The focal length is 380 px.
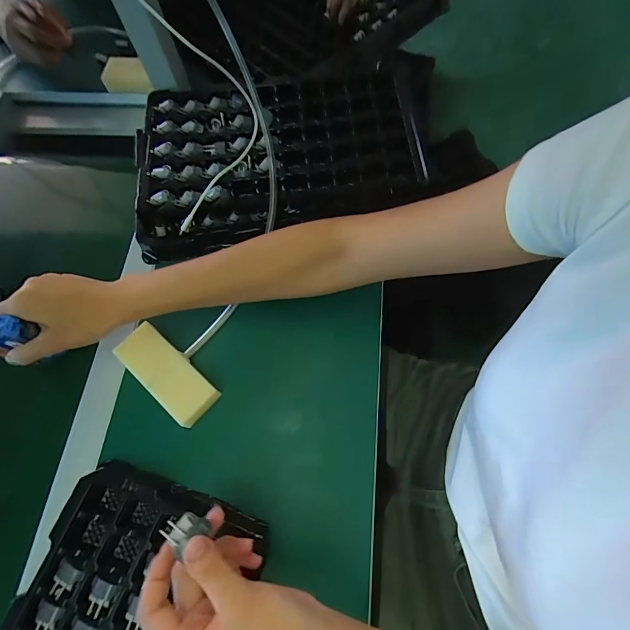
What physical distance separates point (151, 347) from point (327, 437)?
0.237 meters

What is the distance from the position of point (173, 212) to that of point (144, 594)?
1.256 ft

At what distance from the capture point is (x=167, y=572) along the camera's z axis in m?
0.266

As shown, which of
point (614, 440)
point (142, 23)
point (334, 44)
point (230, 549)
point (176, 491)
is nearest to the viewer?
point (614, 440)

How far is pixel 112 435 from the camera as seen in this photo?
0.431 meters

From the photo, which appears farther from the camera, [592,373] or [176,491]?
[176,491]

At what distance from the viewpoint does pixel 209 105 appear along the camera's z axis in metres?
0.522

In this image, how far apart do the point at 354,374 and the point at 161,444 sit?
247 millimetres

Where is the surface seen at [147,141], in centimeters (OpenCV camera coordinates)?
(-21.9, -22.8, 49.6)

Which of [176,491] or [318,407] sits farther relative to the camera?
[318,407]

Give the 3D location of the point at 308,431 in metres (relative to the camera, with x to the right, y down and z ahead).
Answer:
(-0.008, 0.149, 0.482)

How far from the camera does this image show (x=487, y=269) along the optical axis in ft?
1.034

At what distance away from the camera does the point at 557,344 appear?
23.5 cm

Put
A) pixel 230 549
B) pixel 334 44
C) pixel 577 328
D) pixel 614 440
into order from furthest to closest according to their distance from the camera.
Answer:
1. pixel 334 44
2. pixel 230 549
3. pixel 577 328
4. pixel 614 440

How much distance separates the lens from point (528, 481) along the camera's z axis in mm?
248

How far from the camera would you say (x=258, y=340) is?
460mm

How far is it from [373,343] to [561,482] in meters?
0.260

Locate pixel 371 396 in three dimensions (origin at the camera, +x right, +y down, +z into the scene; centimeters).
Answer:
(7.1, 10.3, 47.9)

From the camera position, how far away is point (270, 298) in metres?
0.413

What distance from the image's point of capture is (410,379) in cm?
58.7

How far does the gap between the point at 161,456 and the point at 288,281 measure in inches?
10.13

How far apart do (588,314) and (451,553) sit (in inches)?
13.14

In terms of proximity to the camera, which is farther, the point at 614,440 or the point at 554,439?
the point at 554,439
